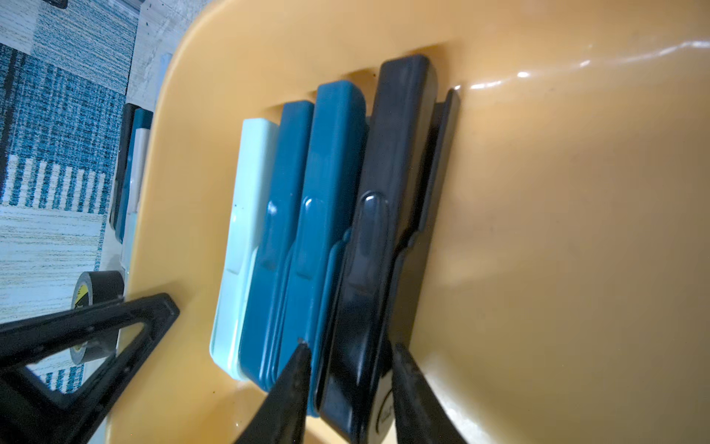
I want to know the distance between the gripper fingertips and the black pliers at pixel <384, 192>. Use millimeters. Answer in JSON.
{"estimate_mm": 61}
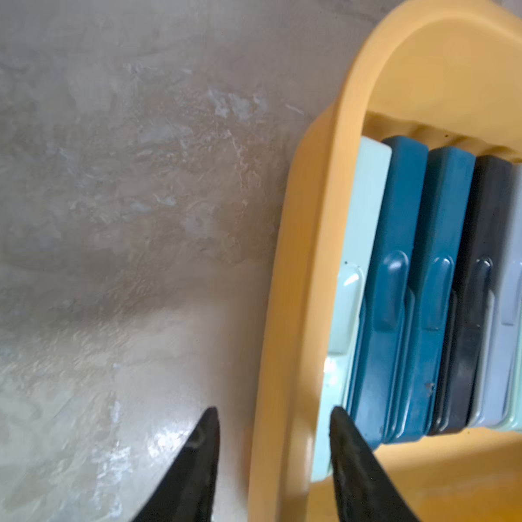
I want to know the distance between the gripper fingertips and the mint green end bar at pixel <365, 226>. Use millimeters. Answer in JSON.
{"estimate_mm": 74}
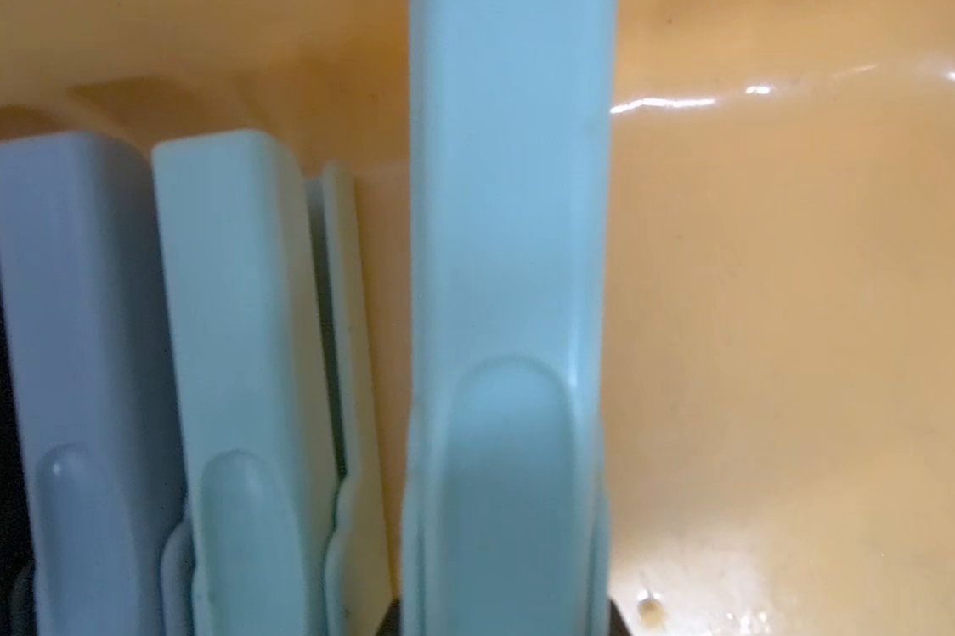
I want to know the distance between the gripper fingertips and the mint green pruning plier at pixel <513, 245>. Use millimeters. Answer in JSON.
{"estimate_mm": 65}
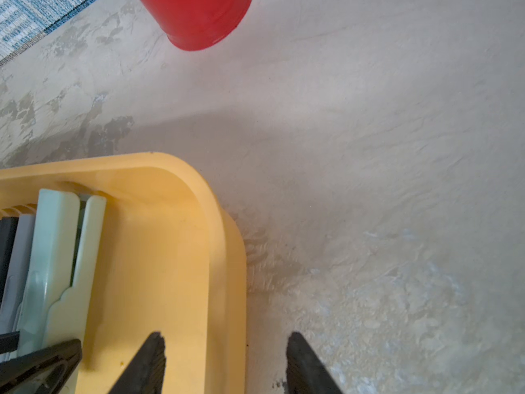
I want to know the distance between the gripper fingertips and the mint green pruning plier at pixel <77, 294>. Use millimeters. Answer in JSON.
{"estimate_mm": 150}
